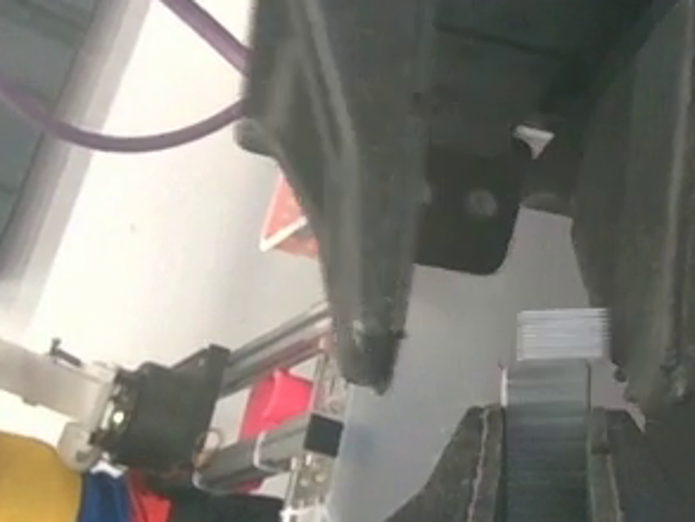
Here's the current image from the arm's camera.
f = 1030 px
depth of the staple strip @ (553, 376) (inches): 5.6
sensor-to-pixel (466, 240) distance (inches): 10.7
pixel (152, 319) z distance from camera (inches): 92.9
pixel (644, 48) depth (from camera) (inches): 6.4
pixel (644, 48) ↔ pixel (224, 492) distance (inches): 37.2
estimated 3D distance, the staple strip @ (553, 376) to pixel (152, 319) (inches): 89.0
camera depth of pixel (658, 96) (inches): 5.9
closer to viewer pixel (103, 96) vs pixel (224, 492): pixel (224, 492)
